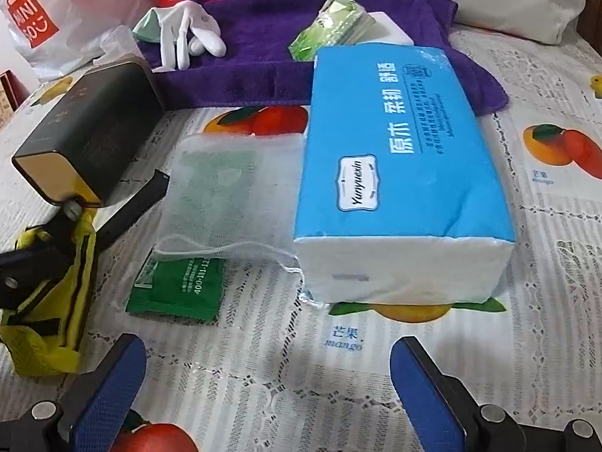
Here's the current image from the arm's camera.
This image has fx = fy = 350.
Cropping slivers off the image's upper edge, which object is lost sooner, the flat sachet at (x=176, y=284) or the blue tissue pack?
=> the blue tissue pack
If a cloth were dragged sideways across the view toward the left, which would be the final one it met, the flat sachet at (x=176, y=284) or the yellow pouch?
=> the yellow pouch
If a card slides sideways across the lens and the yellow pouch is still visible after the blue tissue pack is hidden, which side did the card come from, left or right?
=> right
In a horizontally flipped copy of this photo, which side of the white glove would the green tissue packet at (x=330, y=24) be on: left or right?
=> left
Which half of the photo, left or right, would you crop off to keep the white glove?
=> right
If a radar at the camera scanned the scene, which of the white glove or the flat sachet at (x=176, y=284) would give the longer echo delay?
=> the white glove
